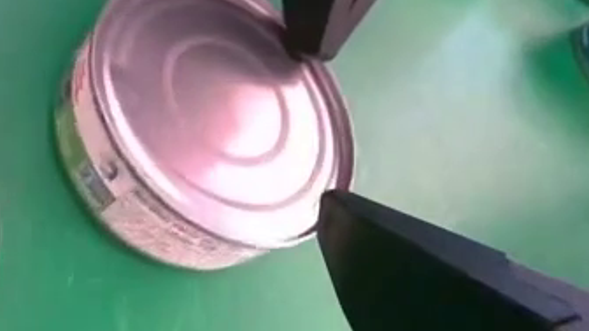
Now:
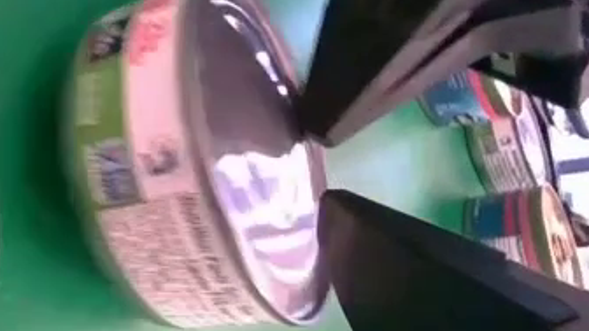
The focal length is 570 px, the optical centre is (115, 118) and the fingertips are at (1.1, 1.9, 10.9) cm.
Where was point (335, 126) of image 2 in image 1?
[323, 38]
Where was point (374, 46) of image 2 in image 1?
out of view
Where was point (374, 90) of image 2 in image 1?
out of view
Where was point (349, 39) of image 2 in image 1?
out of view
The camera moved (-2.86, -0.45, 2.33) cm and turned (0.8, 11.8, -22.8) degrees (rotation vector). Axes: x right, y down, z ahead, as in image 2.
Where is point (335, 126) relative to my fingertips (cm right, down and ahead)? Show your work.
Same point in image 1: (323, 38)
Lens distortion: small
Corrected for the turn = (323, 38) rotated by (-0.8, -11.8, 22.8) degrees = (212, 110)
Disparity in x = 212 − 335 = -123 px
Pixels from centre = 212 − 115 = 97 px
Depth = (focal length × move right − pixels from centre × move ahead) ÷ disparity = (570 × (-2.86) − 97 × 2.33) ÷ (-123) = (-1630.2 − 226.01) ÷ (-123) = -1856.21 ÷ (-123) = 15.1 cm
Right of the camera = (x − centre x) × depth ÷ focal length = (335 − 115) × 15.1 ÷ 570 = 5.8 cm
Down from the camera = (y − centre y) × depth ÷ focal length = (126 − 118) × 15.1 ÷ 570 = 0.2 cm
Offset = (right, down, depth) − fingertips = (5.8, 0.2, 15.1) − (1.1, 1.9, 10.9) = (4.7, -1.7, 4.2) cm
Would the fingertips close on that exact spot? no
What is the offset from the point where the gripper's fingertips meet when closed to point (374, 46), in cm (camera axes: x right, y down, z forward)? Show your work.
Same point in image 1: out of view, so can't triangulate
Depth ≈ 15.2 cm
Right of the camera = (x − centre x) × depth ÷ focal length = (374 − 115) × 15.2 ÷ 570 = 6.9 cm
Down from the camera = (y − centre y) × depth ÷ focal length = (46 − 118) × 15.2 ÷ 570 = -1.9 cm
Offset = (right, down, depth) − fingertips = (6.9, -1.9, 15.2) − (1.1, 1.9, 10.9) = (5.8, -3.8, 4.3) cm
Would the fingertips close on that exact spot? no
